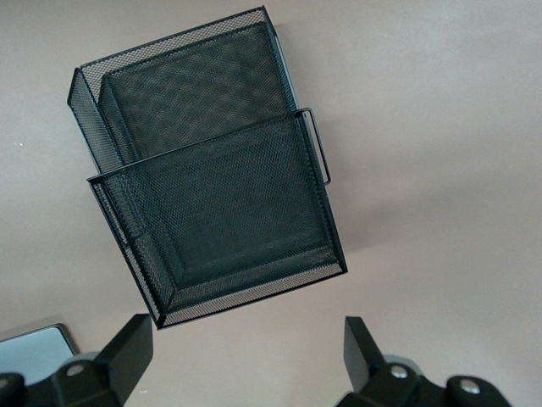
Looking through the camera, point (x=469, y=103) is about 50 centimeters away.
Measured from the camera, point (x=439, y=27) is 48 centimeters away.
The camera sees point (x=466, y=165) at a depth of 52 centimeters.
